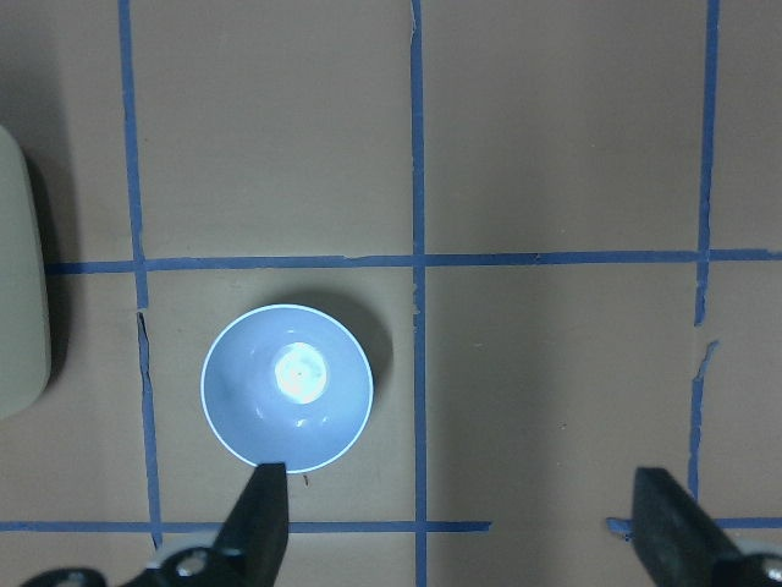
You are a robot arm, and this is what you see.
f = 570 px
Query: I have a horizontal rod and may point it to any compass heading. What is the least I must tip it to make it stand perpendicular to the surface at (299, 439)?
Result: approx. 37°
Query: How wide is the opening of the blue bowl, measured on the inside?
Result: approx. 128 mm
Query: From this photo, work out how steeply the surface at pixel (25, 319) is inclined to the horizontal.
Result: approx. 74°
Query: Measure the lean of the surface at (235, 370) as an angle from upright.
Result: approx. 41°
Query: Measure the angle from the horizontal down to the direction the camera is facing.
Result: approx. 83°
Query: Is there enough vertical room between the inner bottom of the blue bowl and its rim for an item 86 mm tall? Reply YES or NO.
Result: NO
